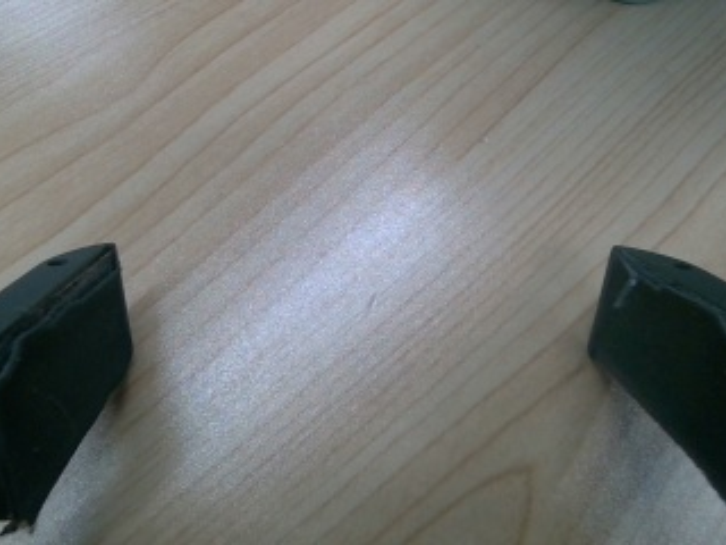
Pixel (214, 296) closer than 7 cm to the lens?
no
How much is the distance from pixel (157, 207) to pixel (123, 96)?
About 3.4 cm.
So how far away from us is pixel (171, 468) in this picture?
8.7 cm, roughly.
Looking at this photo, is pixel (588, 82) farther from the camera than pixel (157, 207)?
yes
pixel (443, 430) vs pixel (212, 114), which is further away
Pixel (212, 114) is more distant.
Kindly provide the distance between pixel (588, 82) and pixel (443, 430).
That's roughly 9.8 cm.
